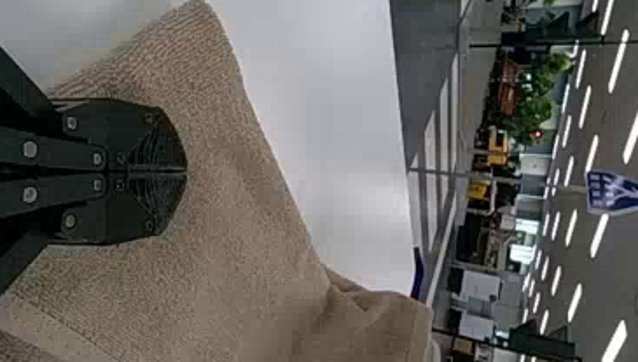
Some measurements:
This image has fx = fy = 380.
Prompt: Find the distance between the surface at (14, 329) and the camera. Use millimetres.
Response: I'd say 143 millimetres.

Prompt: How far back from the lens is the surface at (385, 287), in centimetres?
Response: Somewhere near 64.5 centimetres.

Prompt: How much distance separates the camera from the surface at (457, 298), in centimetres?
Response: Estimated at 779.1 centimetres.

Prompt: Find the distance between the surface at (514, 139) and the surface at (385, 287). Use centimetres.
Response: That's roughly 845.9 centimetres.

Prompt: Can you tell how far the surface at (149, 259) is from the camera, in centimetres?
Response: Close to 18.9 centimetres.

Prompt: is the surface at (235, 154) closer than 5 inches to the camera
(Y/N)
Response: N

